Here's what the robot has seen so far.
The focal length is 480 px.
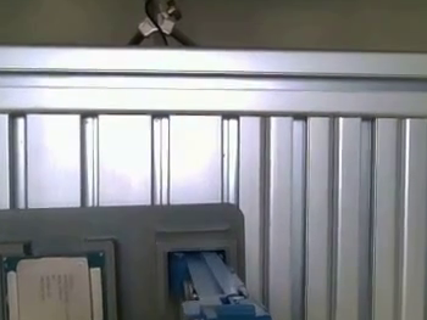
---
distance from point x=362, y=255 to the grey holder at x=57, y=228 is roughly 17.3 cm
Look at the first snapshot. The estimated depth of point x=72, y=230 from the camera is 25.7 cm.
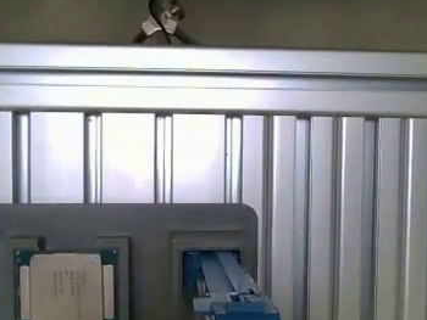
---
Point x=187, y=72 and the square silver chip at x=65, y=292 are 13.8 cm apart.
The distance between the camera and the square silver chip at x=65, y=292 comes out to 24.5 cm.
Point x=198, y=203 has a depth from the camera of 27.0 cm.
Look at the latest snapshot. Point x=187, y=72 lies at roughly 27.6 cm from the camera.
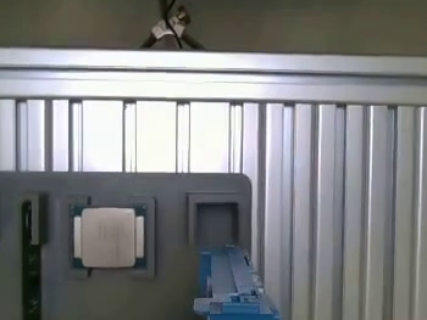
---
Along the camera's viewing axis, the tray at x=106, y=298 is 34.3 cm out.
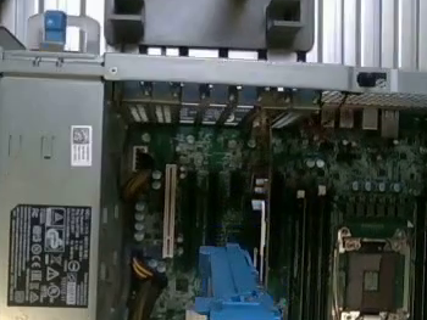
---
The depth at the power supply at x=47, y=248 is 29.6 cm.
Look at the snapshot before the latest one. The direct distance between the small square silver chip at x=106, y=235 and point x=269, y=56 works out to 17.8 cm.
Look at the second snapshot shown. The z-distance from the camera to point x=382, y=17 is 114.1 cm.
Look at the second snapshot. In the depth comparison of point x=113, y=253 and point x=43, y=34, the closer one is point x=113, y=253.
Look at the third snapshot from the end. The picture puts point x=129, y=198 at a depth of 27.1 cm.
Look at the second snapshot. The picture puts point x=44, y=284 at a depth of 24.6 cm.
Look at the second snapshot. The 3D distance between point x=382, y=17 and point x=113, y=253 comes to 106.3 cm.
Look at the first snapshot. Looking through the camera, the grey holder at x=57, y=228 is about 25.6 cm away.
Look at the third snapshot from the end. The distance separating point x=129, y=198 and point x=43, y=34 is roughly 93.1 cm.
